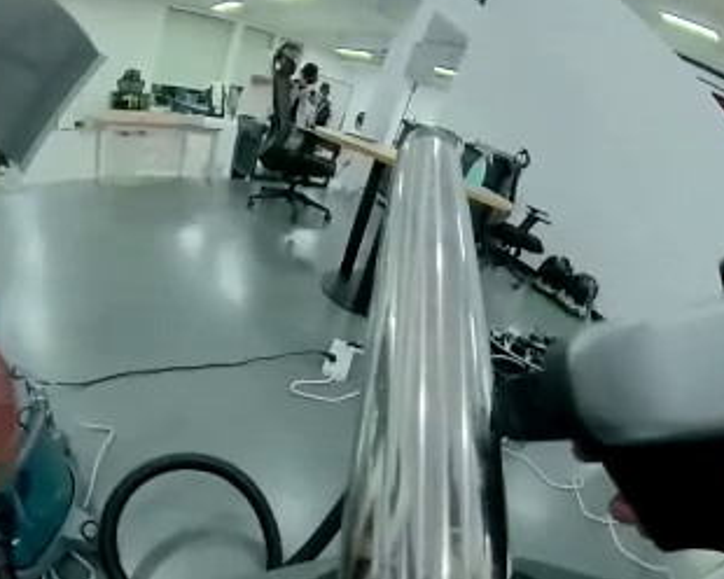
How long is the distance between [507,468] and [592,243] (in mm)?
3111

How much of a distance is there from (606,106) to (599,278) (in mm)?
1838

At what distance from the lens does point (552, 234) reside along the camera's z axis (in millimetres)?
3592

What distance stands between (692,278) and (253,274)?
3824 millimetres

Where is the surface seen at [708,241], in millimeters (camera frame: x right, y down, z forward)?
(3246, -683, 2529)

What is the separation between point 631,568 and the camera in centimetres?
76.9

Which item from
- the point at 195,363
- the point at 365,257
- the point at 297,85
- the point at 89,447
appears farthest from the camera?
the point at 297,85

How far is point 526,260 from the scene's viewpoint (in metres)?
3.783

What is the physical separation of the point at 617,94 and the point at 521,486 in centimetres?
397.6

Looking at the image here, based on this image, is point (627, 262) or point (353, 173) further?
point (353, 173)

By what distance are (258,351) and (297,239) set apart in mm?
1320

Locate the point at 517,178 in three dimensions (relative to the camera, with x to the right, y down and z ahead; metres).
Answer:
(1.475, -1.145, 3.321)

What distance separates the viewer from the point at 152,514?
0.678 m

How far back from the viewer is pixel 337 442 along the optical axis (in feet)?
3.393

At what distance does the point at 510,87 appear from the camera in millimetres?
3832

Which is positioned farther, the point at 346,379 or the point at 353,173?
the point at 353,173

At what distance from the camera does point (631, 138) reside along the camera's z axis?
9.776 ft

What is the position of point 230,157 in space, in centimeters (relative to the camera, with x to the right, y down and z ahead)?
(-138.4, -141.5, 375.0)

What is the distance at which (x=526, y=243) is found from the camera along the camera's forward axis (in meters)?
3.166

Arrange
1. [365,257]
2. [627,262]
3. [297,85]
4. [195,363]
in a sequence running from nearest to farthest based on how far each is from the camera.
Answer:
[195,363] < [365,257] < [627,262] < [297,85]

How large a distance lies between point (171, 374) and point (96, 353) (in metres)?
0.290

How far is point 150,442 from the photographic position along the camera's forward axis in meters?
0.855
